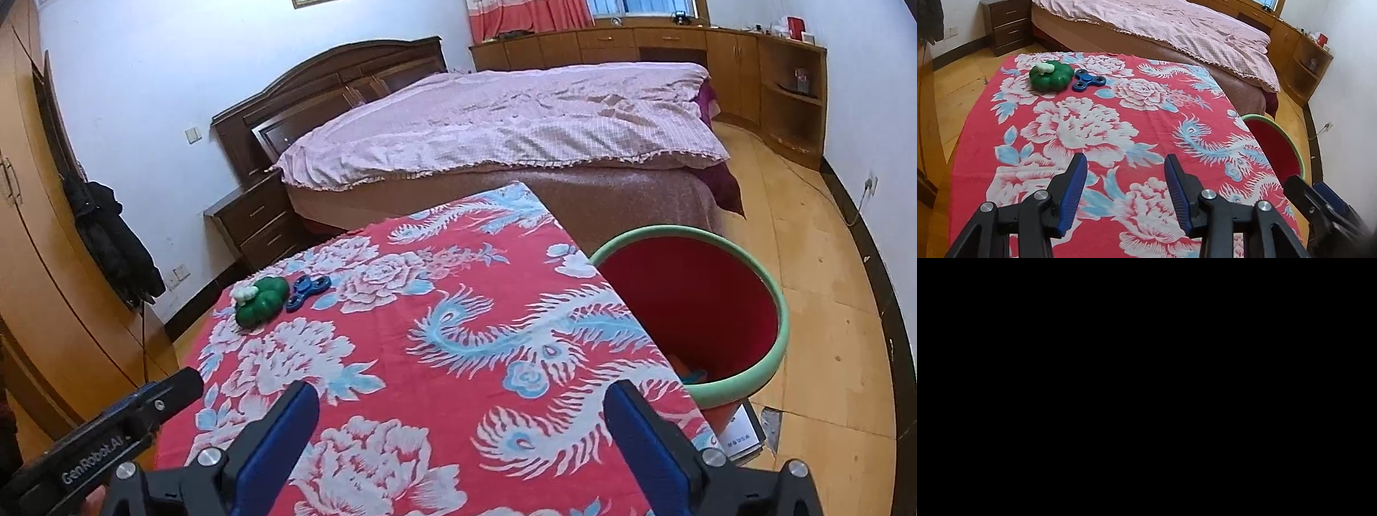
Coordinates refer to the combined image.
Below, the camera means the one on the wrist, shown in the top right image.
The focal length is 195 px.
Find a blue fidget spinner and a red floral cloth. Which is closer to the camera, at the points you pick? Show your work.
Blue fidget spinner: pixel (1088, 82), depth ≈ 39.0 cm
Red floral cloth: pixel (1099, 139), depth ≈ 29.4 cm
Compare the depths: 29.4 < 39.0
Closer to the camera: red floral cloth
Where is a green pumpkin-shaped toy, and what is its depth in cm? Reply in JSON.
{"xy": [1050, 77], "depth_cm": 35.0}
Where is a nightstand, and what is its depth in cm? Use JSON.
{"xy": [1007, 26], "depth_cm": 135.5}
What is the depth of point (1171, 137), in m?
0.319
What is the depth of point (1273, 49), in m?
2.206
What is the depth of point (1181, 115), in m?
0.368
